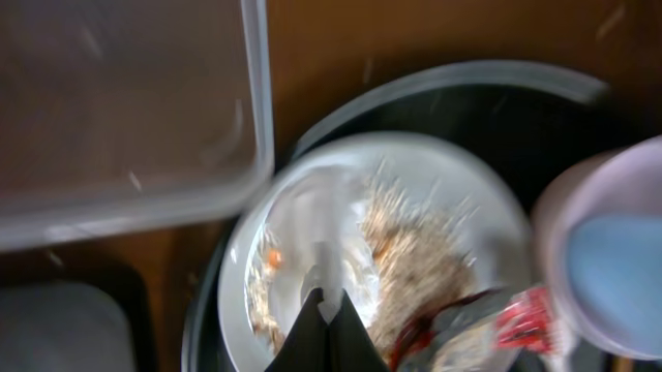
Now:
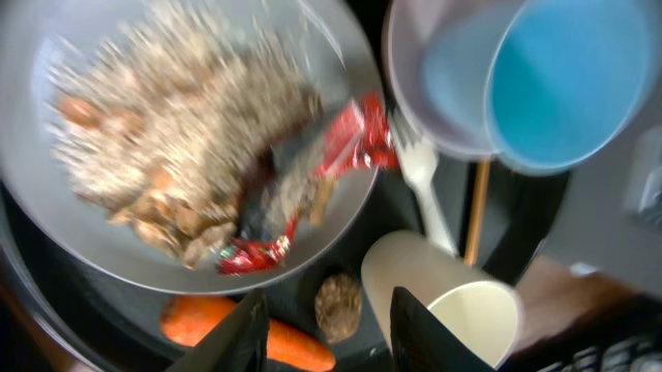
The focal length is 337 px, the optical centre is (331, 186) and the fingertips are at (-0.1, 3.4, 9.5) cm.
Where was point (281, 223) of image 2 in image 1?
out of view
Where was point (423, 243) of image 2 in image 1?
out of view
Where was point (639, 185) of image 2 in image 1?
out of view
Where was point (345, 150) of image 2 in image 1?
[506, 331]
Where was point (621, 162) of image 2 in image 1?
out of view
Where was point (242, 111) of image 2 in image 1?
[409, 277]
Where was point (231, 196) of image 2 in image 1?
[386, 353]
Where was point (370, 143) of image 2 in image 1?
[531, 328]
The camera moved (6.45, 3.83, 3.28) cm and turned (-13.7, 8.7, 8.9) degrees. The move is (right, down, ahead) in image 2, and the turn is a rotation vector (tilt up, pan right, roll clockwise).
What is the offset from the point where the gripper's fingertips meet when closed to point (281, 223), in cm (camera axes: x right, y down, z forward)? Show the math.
Same point in image 1: out of view, so can't triangulate
Depth by eye ≈ 17.2 cm
Right of the camera = (x − centre x) × depth ÷ focal length = (281 − 331) × 17.2 ÷ 337 = -2.6 cm
Down from the camera = (y − centre y) × depth ÷ focal length = (223 − 186) × 17.2 ÷ 337 = 1.9 cm
Offset = (right, down, depth) − fingertips = (-2.6, 1.9, 17.2) − (-0.1, 3.4, 9.5) = (-2.5, -1.5, 7.7) cm
Would closing now pinch that exact spot? no
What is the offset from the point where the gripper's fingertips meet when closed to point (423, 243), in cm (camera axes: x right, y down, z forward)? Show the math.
Same point in image 1: out of view, so can't triangulate
Depth by eye ≈ 22.6 cm
Right of the camera = (x − centre x) × depth ÷ focal length = (423 − 331) × 22.6 ÷ 337 = 6.2 cm
Down from the camera = (y − centre y) × depth ÷ focal length = (243 − 186) × 22.6 ÷ 337 = 3.8 cm
Offset = (right, down, depth) − fingertips = (6.2, 3.8, 22.6) − (-0.1, 3.4, 9.5) = (6.3, 0.4, 13.1) cm
Would closing now pinch that exact spot? no
